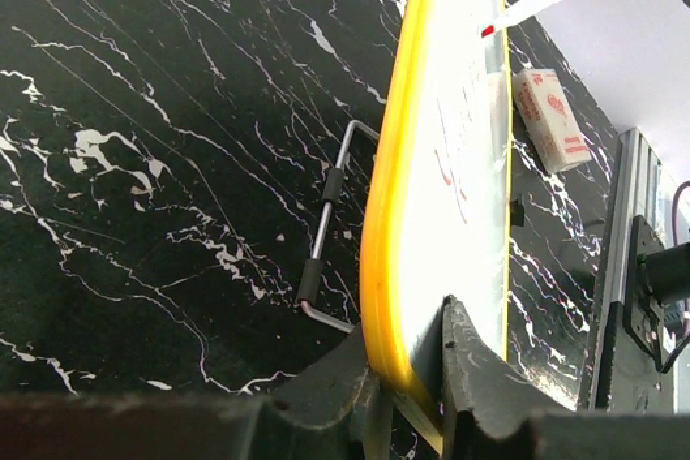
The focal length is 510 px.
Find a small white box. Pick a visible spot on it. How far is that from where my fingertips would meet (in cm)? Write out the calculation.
Where the fingertips would meet: pixel (412, 314), depth ≈ 14.9 cm
Small white box: pixel (540, 99), depth ≈ 54.2 cm
Ahead = object depth - fingertip depth = 54.2 - 14.9 = 39.3 cm
Right of the fingertips ≈ 13.1 cm
Down from the fingertips ≈ -17.8 cm
Straight-line distance = sqrt(ahead^2 + right^2 + down^2) = sqrt(39.3^2 + 13.1^2 + (-17.8)^2) = 45.1 cm
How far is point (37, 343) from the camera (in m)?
0.196
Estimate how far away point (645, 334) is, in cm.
54.5
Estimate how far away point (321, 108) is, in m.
0.345
